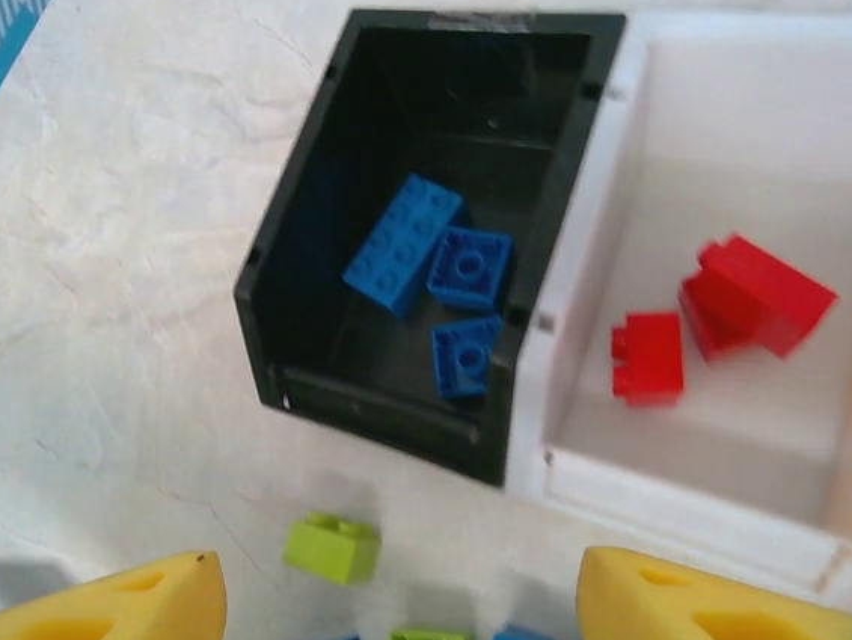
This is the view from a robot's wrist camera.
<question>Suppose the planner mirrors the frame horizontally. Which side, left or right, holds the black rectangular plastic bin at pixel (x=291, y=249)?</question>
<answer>right</answer>
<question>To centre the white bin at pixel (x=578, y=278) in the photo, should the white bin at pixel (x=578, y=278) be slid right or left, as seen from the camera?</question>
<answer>left</answer>
